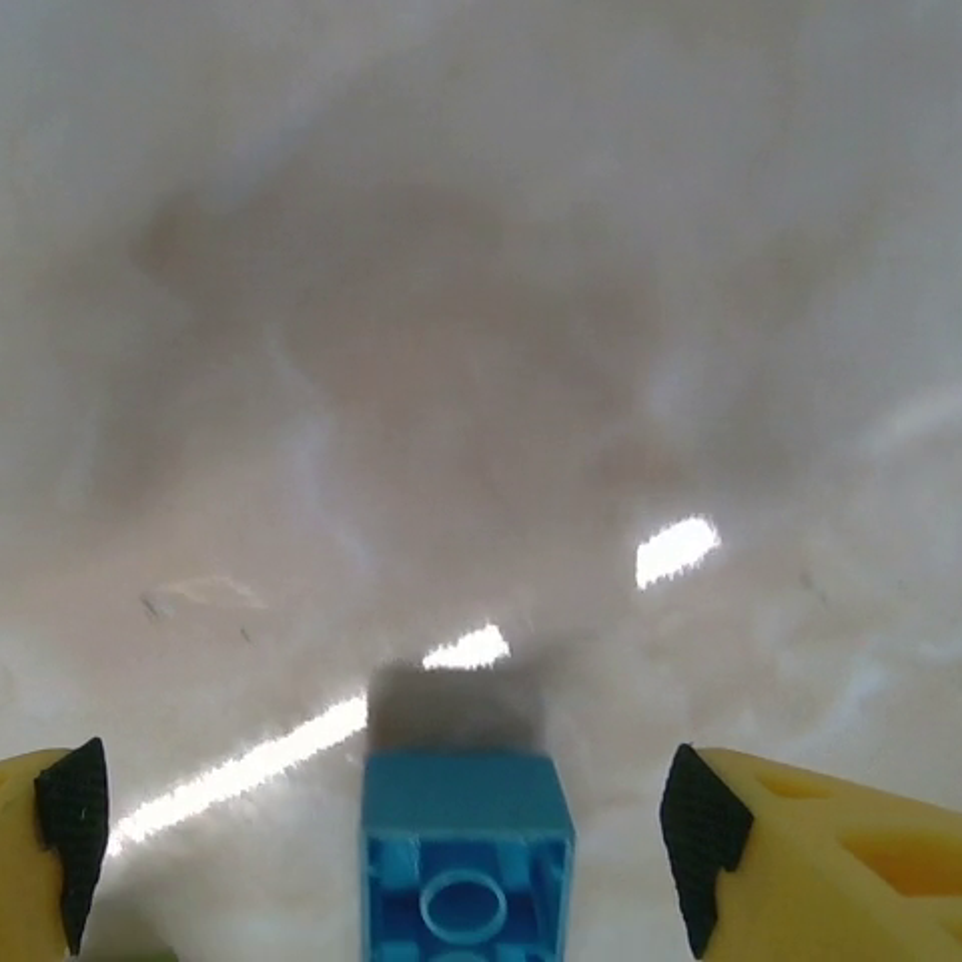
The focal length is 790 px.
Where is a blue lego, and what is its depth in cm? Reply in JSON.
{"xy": [467, 832], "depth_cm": 11.6}
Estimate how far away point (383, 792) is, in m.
0.125
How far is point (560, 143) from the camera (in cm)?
11.0
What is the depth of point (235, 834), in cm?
14.4
